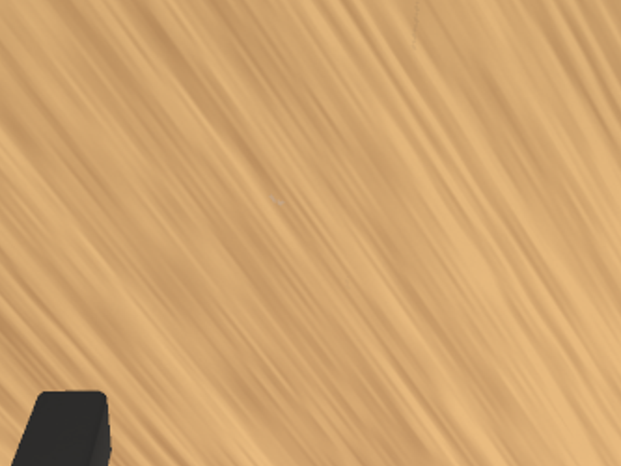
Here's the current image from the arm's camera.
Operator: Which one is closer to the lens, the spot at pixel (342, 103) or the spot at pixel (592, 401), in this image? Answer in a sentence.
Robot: The spot at pixel (342, 103) is in front.
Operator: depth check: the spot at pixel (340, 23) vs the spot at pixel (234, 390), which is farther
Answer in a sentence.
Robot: The spot at pixel (234, 390) is more distant.
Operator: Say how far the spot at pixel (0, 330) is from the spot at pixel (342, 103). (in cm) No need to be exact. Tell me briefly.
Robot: Roughly 9 centimeters.
